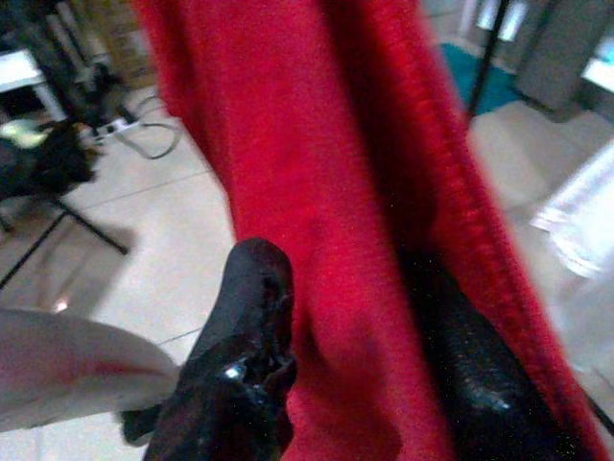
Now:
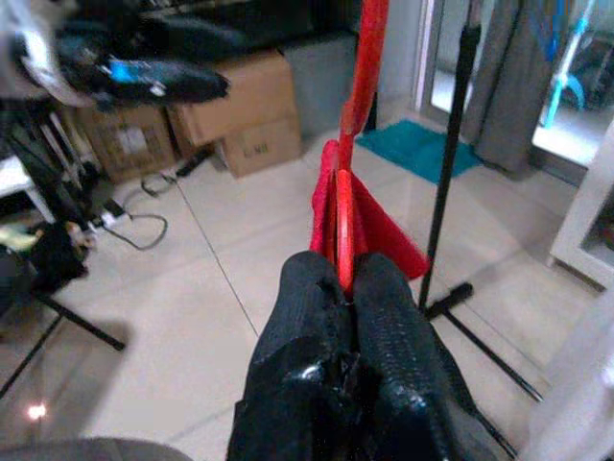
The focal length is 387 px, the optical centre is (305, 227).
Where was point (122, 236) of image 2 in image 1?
[132, 144]
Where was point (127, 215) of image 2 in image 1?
[139, 123]
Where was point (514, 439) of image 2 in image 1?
hidden
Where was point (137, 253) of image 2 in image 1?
[147, 162]
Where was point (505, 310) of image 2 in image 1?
[520, 255]
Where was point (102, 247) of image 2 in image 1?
[111, 153]
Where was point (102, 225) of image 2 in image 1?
[112, 130]
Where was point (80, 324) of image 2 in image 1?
[85, 226]
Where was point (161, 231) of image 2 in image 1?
[173, 142]
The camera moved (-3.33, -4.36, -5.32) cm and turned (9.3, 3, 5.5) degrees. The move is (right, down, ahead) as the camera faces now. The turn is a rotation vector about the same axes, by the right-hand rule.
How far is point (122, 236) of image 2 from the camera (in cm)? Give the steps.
In image 1: (132, 144)
Lens distortion: small
Corrected for the turn = (132, 144) rotated by (-9.3, -3, -5.5) degrees = (106, 225)
Shift in x = 106 - 122 = -16 px
Pixels from centre = 106 - 305 = -199 px
Depth = (focal length * move right - pixels from centre * move ahead) / shift = (387 * (-3.33) - (-199) * (-5.32)) / (-16) = (-1288.71 - 1058.68) / (-16) = -2347.39 / (-16) = 146.7 cm
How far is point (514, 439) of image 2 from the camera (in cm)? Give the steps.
In image 1: hidden, so can't triangulate
Estimated depth ~ 80.0 cm
